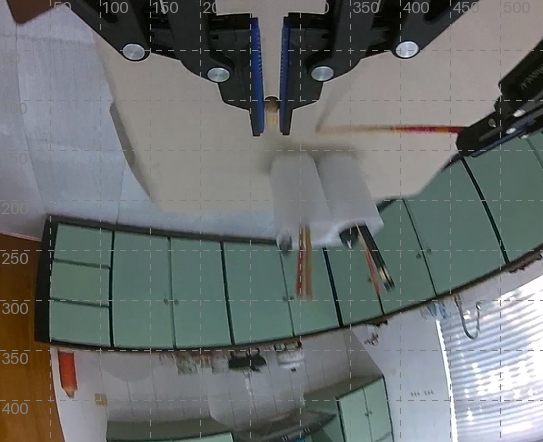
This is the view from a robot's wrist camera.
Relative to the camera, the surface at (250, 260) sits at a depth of 1.90 m.
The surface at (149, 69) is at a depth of 0.22 m.
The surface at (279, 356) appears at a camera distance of 1.96 m.
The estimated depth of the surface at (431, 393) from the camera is 1.69 m.
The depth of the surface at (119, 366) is 1.54 m.
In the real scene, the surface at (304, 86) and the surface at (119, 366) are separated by 2.12 m, point to point.
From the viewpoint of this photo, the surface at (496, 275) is 1.07 m away.
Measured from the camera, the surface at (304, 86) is 0.08 m away.
